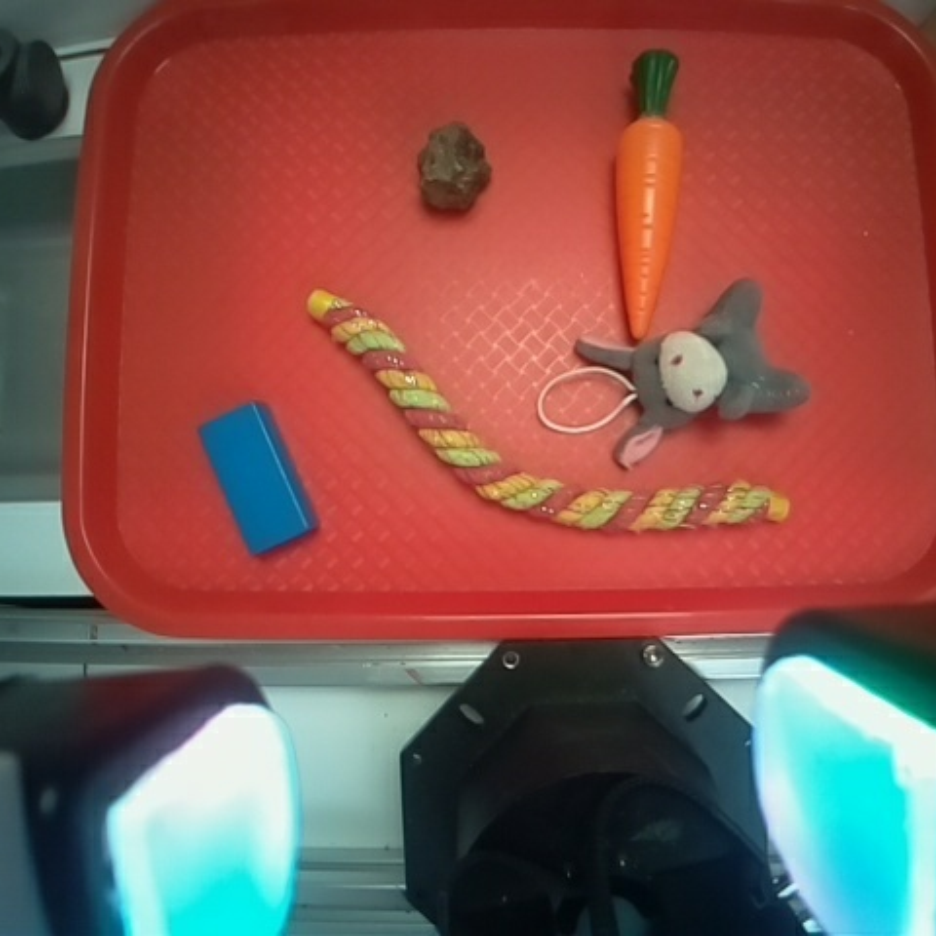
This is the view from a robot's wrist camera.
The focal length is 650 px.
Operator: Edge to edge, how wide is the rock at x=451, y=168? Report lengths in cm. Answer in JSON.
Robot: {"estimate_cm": 3.3}
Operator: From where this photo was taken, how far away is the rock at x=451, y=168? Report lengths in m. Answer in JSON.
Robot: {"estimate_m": 0.285}
